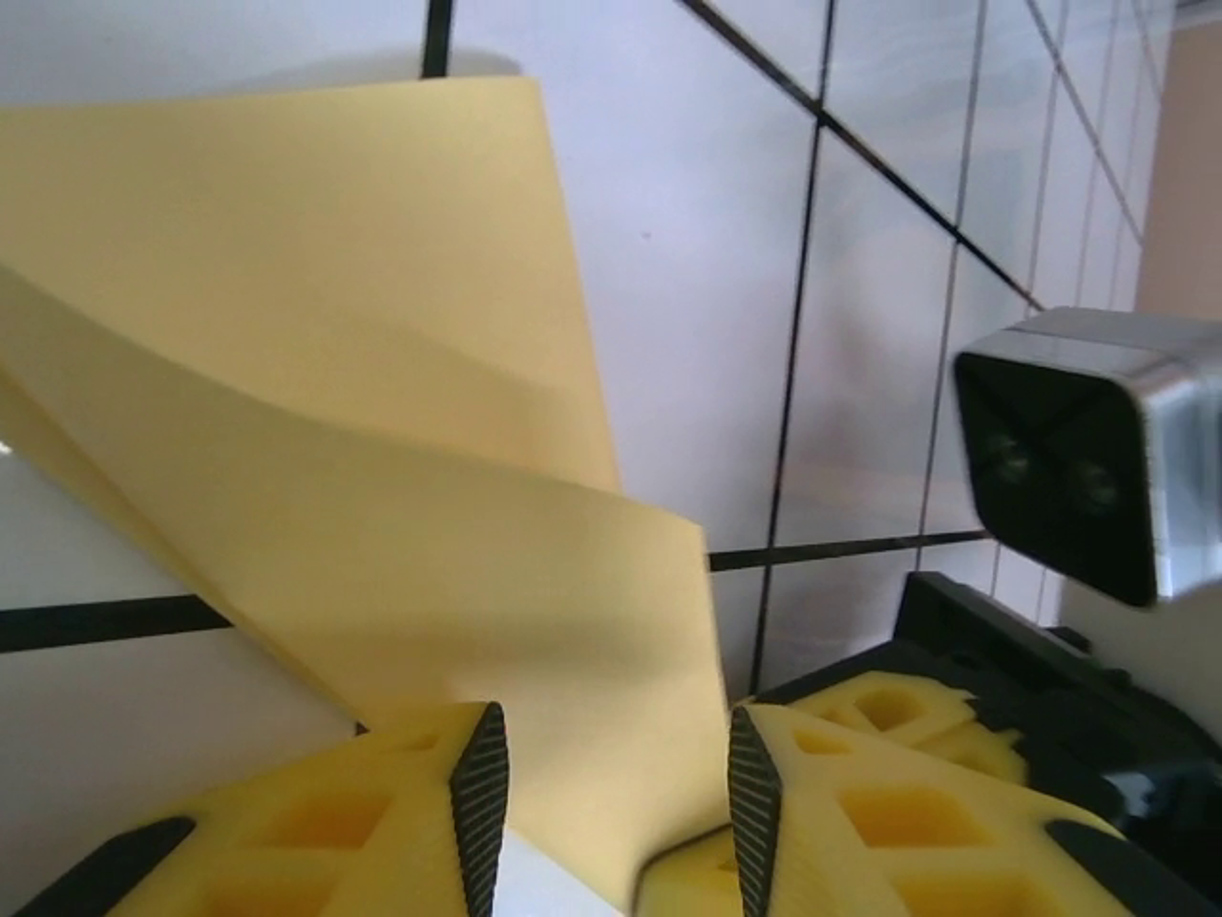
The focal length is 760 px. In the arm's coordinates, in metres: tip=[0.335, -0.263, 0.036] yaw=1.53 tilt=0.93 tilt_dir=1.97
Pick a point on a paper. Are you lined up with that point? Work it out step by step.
Paper: pixel (294, 339)
Going straight down, the gripper lands at: (516, 697)
Gap right in the image ≈ -0.026 m
Gap up in the image ≈ 0.048 m
Image right, in the arm's axes = (cos(yaw), sin(yaw)) = (cos(1.53), sin(1.53)) = (0.041, 0.999)
Image up, in the arm's axes = (-sin(yaw), cos(yaw)) = (-0.999, 0.041)
Move = gap right × image right + gap up × image up = -0.026 × (0.041, 0.999) + 0.048 × (-0.999, 0.041) = (-0.049, -0.024) m
Target = tip + move = (0.335, -0.263) + (-0.049, -0.024) = (0.286, -0.287) m
Length of the move = √((-0.049)² + (-0.024)²) = 0.055 m
Lined up (within 0.02 m)? 0.055 ≥ 0.02, so no
